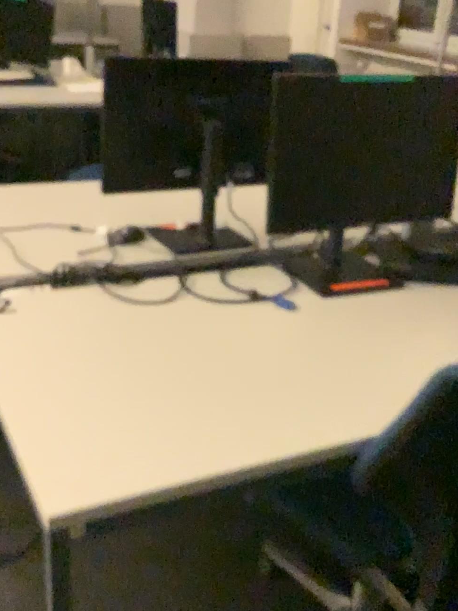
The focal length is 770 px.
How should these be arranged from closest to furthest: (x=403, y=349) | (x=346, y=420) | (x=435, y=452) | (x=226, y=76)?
(x=435, y=452) → (x=346, y=420) → (x=403, y=349) → (x=226, y=76)

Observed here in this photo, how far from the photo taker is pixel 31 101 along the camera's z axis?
4273mm

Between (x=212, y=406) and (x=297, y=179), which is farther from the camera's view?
(x=297, y=179)

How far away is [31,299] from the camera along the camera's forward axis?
175cm

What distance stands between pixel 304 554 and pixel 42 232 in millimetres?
1143

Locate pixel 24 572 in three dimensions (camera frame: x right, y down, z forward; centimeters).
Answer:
(-52, 68, 194)

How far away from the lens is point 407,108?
6.10 feet

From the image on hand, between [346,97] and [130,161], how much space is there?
612 millimetres

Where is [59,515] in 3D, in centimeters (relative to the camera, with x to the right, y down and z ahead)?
(-24, 30, 110)

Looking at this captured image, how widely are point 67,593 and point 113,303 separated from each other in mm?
719

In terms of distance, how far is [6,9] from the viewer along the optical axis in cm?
442

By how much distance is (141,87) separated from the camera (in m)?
2.00

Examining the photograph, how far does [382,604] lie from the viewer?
1.77m

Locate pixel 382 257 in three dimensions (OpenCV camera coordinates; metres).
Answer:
(0.43, -0.13, 2.12)

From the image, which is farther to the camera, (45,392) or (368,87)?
(368,87)

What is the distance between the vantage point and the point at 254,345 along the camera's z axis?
1.61 metres

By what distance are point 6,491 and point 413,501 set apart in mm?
1085

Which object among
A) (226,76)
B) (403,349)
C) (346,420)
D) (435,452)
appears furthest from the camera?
(226,76)

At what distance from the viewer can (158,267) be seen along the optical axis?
1988mm

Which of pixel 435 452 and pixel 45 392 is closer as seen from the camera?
pixel 435 452

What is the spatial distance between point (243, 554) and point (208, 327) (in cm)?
75

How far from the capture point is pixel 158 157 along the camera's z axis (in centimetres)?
206

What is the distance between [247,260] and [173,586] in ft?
2.86
